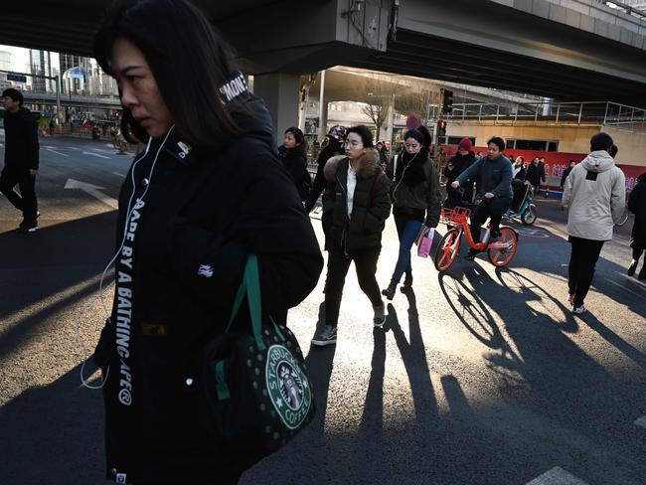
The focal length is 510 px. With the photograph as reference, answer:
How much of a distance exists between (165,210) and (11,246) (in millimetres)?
7171

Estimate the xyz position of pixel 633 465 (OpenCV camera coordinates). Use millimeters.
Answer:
(1863, 1338, 3037)

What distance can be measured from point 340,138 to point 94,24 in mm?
15099

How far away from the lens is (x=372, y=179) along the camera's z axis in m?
4.47

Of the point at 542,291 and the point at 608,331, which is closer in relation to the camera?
the point at 608,331

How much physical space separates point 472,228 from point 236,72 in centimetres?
708

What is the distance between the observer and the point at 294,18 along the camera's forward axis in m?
14.3

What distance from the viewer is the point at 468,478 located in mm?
2822

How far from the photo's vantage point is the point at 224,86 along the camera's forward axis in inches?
50.7

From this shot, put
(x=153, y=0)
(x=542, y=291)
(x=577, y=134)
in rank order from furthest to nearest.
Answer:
(x=577, y=134) > (x=542, y=291) > (x=153, y=0)

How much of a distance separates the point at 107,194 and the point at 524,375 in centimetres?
1158

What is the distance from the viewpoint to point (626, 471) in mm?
2971

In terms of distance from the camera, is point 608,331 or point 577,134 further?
point 577,134

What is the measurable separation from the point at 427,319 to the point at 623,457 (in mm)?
2454

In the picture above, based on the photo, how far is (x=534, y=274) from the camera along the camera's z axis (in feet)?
25.2

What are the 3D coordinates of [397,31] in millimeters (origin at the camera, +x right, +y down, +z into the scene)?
(2281, -6507, 15602)

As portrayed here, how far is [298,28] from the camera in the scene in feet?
46.6

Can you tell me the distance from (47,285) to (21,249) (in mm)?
1837

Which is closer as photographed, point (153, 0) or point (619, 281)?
point (153, 0)

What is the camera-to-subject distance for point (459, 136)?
1444 inches

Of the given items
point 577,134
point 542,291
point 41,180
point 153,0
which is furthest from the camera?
point 577,134

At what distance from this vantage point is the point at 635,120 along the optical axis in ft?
98.4

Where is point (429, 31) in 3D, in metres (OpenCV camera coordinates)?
(3.37, -6.67, 15.98)
